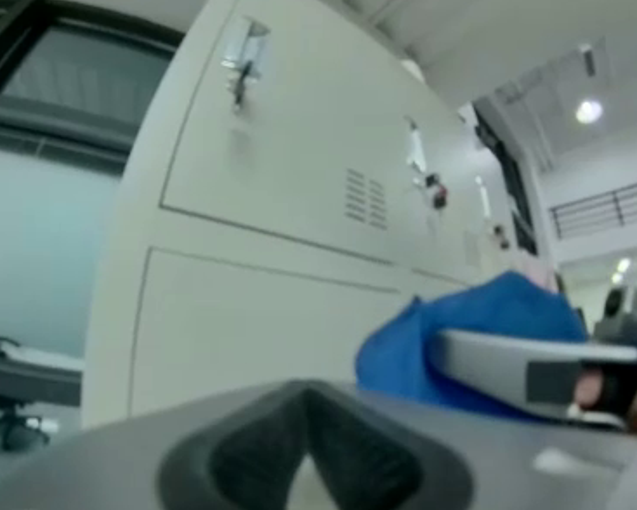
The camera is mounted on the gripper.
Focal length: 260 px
What is the depth value of the point at x=354, y=141, in centimetres?
31.4 centimeters
Find the cloth. Give the pixel, then the depth in centimetres. Don't guess: give "null" if it isn't shown.
x=505, y=304, 12.1 centimeters
The point at x=420, y=59 and the point at x=346, y=205: which is further from the camera?
The point at x=420, y=59
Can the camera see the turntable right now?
No
